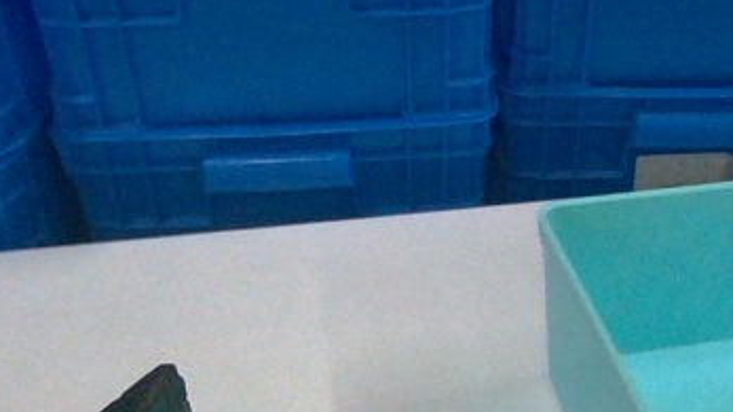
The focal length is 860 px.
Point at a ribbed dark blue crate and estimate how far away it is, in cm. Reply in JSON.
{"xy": [212, 178], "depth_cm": 59.6}
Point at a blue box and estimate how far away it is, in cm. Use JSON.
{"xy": [193, 5], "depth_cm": 54.5}
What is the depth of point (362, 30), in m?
0.570
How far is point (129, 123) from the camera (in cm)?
58.6
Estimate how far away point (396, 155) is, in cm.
62.0
